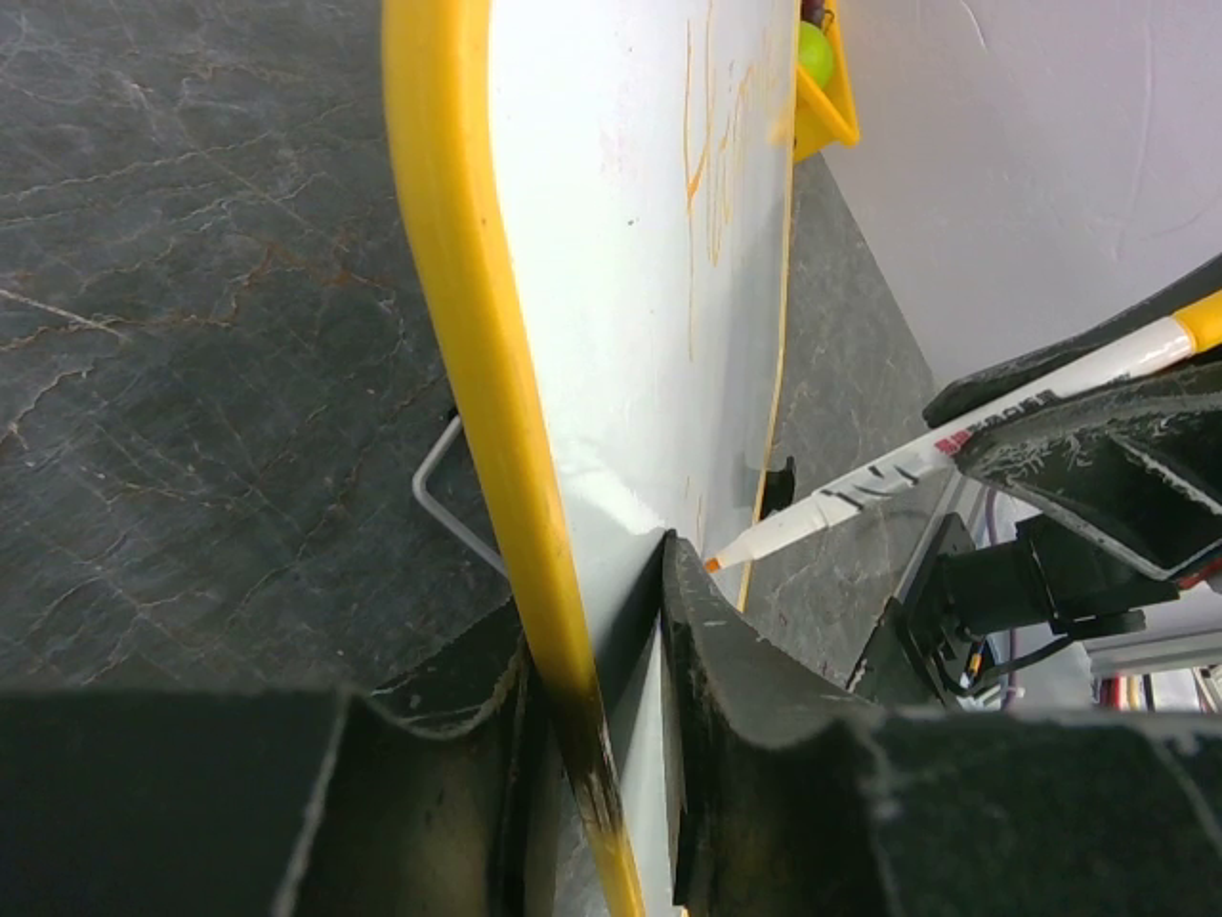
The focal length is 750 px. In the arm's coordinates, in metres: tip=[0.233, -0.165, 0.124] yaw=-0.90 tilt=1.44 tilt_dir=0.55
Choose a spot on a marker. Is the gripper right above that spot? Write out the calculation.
Marker: pixel (1180, 335)
Where the gripper would land: (611, 558)
Error right in the picture ≈ 0.097 m
Error up in the picture ≈ 0.055 m
Picture right, in the arm's axes = (cos(yaw), sin(yaw)) = (cos(-0.90), sin(-0.90)) = (0.622, -0.783)
Picture up, in the arm's axes = (-sin(yaw), cos(yaw)) = (0.783, 0.622)
Move = error right × picture right + error up × picture up = 0.097 × (0.622, -0.783) + 0.055 × (0.783, 0.622) = (0.103, -0.042) m
New position = tip + move = (0.233, -0.165) + (0.103, -0.042) = (0.336, -0.207) m
Length of the move = √(0.103² + (-0.042)²) = 0.111 m
Lined up (within 0.02 m)? 0.111 ≥ 0.02, so no
